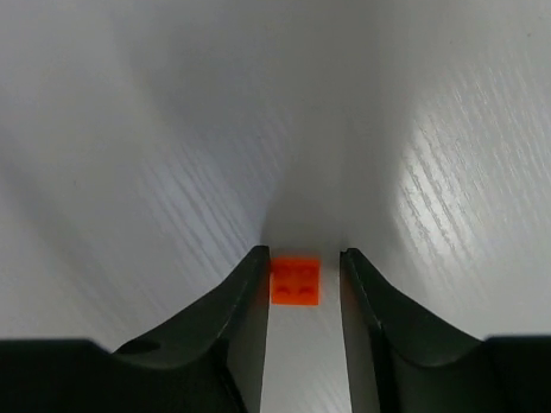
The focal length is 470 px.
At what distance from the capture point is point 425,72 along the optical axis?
12.4 cm

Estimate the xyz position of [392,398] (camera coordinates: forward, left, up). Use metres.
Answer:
(0.063, -0.016, -0.026)

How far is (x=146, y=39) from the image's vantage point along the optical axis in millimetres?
130

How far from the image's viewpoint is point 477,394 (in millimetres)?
39

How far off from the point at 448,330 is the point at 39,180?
131 mm

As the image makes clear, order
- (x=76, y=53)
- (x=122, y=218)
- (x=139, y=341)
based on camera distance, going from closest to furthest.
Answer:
(x=139, y=341) → (x=76, y=53) → (x=122, y=218)

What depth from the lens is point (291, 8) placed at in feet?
0.399

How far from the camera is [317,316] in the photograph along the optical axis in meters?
0.161

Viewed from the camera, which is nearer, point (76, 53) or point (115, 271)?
point (76, 53)

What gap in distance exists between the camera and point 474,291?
150 millimetres

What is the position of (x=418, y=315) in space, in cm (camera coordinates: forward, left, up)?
(8.8, -2.7, -2.1)

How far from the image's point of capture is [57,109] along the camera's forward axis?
142 millimetres

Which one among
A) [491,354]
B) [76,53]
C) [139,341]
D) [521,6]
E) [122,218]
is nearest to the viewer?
[491,354]

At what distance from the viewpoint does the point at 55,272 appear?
16.7 cm

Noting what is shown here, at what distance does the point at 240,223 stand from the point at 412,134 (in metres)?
0.060

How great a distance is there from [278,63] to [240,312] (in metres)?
0.070

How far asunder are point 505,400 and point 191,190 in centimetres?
12.3

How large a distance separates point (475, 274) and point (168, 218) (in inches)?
3.97

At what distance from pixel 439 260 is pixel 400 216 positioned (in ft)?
0.068

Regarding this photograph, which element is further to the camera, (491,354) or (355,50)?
(355,50)

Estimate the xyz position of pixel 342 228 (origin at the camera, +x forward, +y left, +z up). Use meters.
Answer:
(0.147, -0.021, -0.007)

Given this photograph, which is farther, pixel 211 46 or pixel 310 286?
pixel 310 286

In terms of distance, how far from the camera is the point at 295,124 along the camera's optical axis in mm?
134
